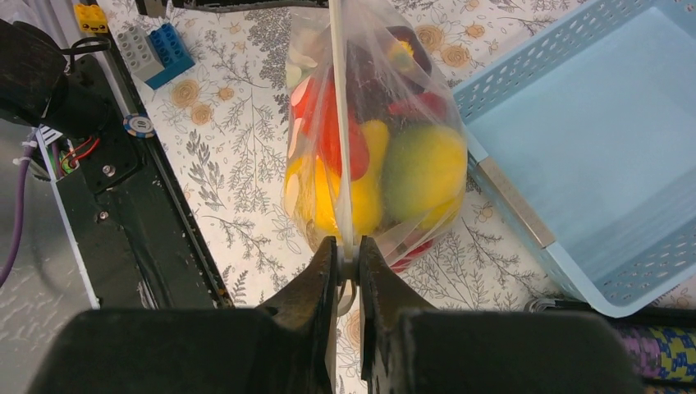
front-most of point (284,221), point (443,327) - Point (443,327)
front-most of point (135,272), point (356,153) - Point (356,153)
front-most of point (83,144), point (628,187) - Point (628,187)
